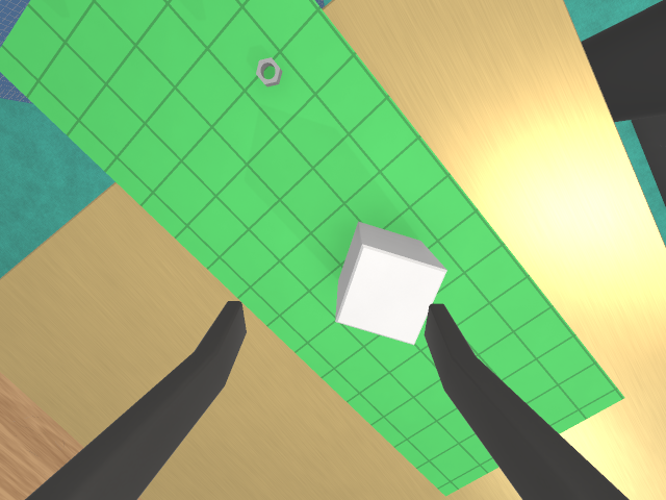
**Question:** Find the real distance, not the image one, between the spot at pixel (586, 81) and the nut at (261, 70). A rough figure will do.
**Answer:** They're about 0.24 metres apart.

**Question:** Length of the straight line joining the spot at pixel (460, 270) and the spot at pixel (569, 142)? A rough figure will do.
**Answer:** The distance is about 0.13 metres.

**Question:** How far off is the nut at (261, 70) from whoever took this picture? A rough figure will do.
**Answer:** It's about 0.23 metres away.

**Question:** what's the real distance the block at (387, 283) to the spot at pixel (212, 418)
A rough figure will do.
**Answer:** Looks like 0.27 metres.

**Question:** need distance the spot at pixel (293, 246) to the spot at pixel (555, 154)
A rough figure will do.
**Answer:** Looks like 0.22 metres.

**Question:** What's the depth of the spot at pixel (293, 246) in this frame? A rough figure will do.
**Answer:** Looks like 0.27 metres.

